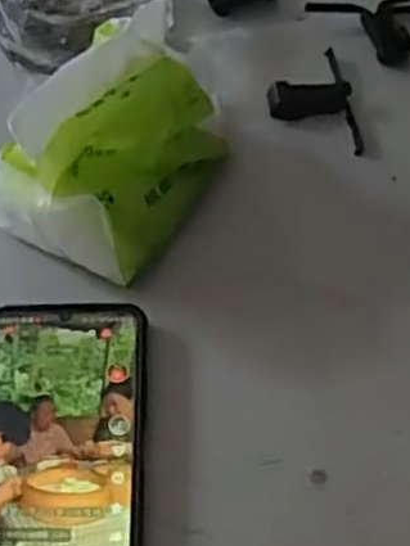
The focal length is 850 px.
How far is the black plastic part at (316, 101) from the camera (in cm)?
50.9
